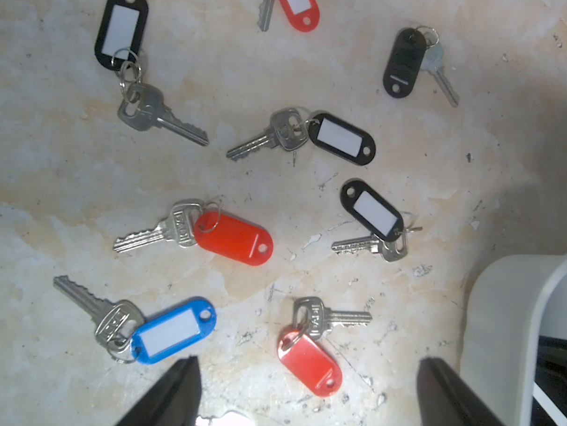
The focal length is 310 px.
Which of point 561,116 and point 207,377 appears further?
point 561,116

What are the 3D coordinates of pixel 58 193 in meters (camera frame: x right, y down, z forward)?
(-0.124, -0.011, 0.192)

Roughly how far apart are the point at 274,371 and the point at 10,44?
0.23 metres

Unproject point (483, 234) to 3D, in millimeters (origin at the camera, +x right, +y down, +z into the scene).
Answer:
(146, 14, 215)

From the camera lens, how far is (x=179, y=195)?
7.76 inches

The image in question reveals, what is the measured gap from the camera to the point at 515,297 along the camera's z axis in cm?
16.8

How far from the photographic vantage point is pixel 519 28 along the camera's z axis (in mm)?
220

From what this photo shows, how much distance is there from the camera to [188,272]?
0.20 meters

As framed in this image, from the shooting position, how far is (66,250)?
192 millimetres

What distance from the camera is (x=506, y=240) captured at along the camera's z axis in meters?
0.22

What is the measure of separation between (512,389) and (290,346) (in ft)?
0.41

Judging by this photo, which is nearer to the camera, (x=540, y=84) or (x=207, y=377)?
(x=207, y=377)

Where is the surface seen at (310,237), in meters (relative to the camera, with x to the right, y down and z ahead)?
(0.018, 0.014, 0.204)

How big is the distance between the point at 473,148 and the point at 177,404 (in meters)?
0.23

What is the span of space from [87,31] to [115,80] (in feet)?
0.10

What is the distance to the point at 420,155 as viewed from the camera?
211 millimetres

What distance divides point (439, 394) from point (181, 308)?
0.495ft

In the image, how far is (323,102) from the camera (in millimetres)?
205

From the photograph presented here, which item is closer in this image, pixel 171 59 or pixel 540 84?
pixel 171 59

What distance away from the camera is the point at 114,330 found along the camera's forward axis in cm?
19.4

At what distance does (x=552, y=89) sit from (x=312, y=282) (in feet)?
0.78
